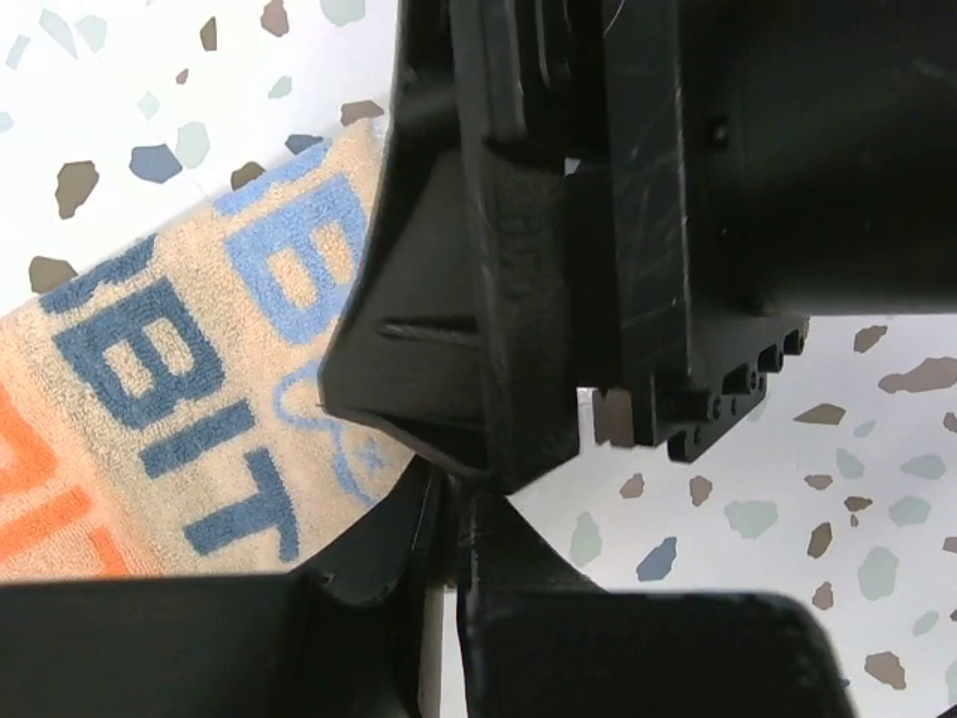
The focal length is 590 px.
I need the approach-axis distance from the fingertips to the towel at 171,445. About 0.023 metres.
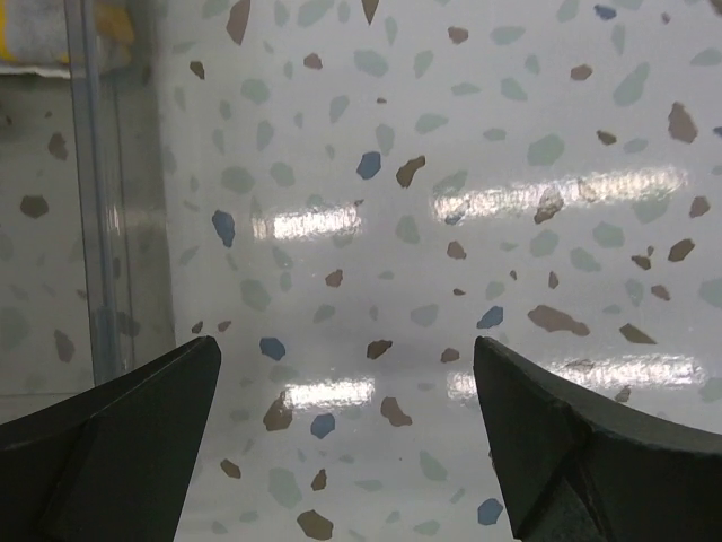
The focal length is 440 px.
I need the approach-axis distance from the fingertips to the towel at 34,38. About 0.156 metres.
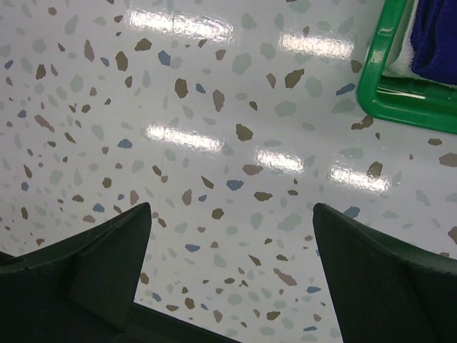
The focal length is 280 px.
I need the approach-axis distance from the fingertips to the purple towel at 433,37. About 0.098 metres.
